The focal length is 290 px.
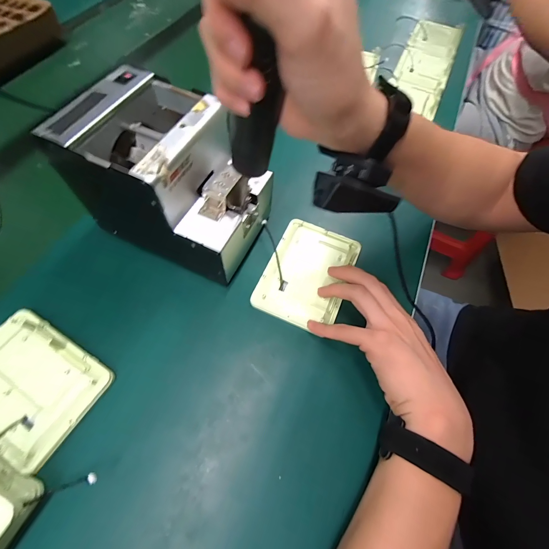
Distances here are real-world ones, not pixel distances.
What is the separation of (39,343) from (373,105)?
1.214ft

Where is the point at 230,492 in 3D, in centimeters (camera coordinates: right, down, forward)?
(-3.9, 19.3, 25.3)

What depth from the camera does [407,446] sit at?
0.725 ft

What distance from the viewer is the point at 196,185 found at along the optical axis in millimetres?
314

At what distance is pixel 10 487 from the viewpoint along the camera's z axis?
0.774 feet

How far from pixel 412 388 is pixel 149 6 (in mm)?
943

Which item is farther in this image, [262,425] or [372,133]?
[262,425]

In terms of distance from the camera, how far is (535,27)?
1.658 feet

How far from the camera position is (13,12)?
0.551m

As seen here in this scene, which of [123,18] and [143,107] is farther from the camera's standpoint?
[123,18]

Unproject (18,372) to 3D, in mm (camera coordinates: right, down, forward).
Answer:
(-249, 95, 277)

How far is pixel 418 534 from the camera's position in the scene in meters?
0.197

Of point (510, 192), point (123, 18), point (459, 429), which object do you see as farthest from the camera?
point (123, 18)

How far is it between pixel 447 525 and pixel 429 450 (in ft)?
0.145

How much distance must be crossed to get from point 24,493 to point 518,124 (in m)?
1.142

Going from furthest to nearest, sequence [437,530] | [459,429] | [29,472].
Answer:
1. [29,472]
2. [459,429]
3. [437,530]

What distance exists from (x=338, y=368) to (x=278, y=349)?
6.8 centimetres

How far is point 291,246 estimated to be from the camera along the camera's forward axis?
14.17 inches

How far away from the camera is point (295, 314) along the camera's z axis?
324 mm

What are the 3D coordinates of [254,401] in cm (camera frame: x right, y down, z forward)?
(-2.0, 12.8, 28.8)

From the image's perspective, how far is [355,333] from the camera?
0.908 ft

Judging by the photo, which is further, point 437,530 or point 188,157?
point 188,157

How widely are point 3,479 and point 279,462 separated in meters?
0.233
